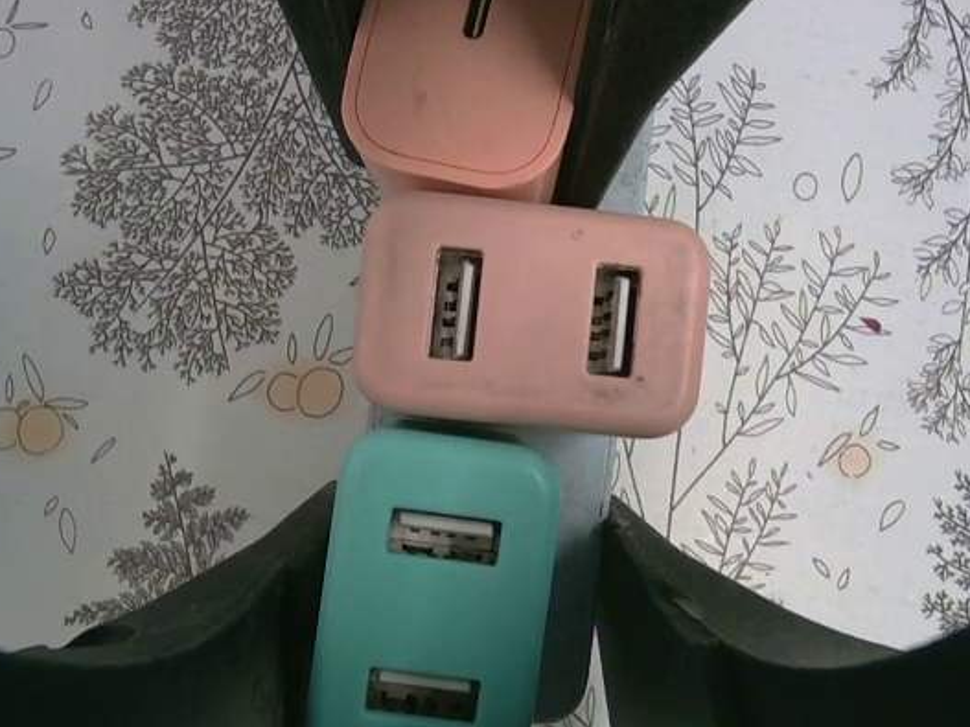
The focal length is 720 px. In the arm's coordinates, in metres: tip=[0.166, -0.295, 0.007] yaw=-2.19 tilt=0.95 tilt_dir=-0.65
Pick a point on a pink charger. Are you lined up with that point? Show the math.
Pink charger: at (527, 323)
Going straight down, the gripper lands at: (470, 497)
Gap right in the image ≈ 0.004 m
Gap up in the image ≈ 0.022 m
Image right, in the arm's axes = (cos(yaw), sin(yaw)) = (cos(-2.19), sin(-2.19)) = (-0.580, -0.814)
Image up, in the arm's axes = (-sin(yaw), cos(yaw)) = (0.814, -0.580)
Move = gap right × image right + gap up × image up = 0.004 × (-0.580, -0.814) + 0.022 × (0.814, -0.580) = (0.016, -0.016) m
Target = tip + move = (0.166, -0.295) + (0.016, -0.016) = (0.182, -0.311) m
Distance to move = √(0.016² + (-0.016)²) = 0.023 m
Lined up (within 0.02 m)? 0.023 ≥ 0.02, so no
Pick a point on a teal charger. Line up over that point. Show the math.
Teal charger: at (437, 608)
Going straight down, the gripper lands at: (470, 497)
Gap right in the image ≈ -0.006 m
Gap up in the image ≈ -0.009 m
Image right, in the arm's axes = (cos(yaw), sin(yaw)) = (cos(-2.19), sin(-2.19)) = (-0.580, -0.814)
Image up, in the arm's axes = (-sin(yaw), cos(yaw)) = (0.814, -0.580)
Move = gap right × image right + gap up × image up = -0.006 × (-0.580, -0.814) + (-0.009) × (0.814, -0.580) = (-0.004, 0.010) m
Target = tip + move = (0.166, -0.295) + (-0.004, 0.010) = (0.162, -0.285) m
Distance to move = √((-0.004)² + 0.010²) = 0.011 m
Lined up already (within 0.02 m)? 0.011 < 0.02, so yes
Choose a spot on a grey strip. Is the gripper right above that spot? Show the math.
Grey strip: at (580, 608)
Going straight down, the gripper lands at: (470, 497)
Gap right in the image ≈ 0.017 m
Gap up in the image ≈ -0.016 m
Image right, in the arm's axes = (cos(yaw), sin(yaw)) = (cos(-2.19), sin(-2.19)) = (-0.580, -0.814)
Image up, in the arm's axes = (-sin(yaw), cos(yaw)) = (0.814, -0.580)
Move = gap right × image right + gap up × image up = 0.017 × (-0.580, -0.814) + (-0.016) × (0.814, -0.580) = (-0.023, -0.005) m
Target = tip + move = (0.166, -0.295) + (-0.023, -0.005) = (0.143, -0.300) m
Distance to move = √((-0.023)² + (-0.005)²) = 0.024 m
Lined up (within 0.02 m)? 0.024 ≥ 0.02, so no
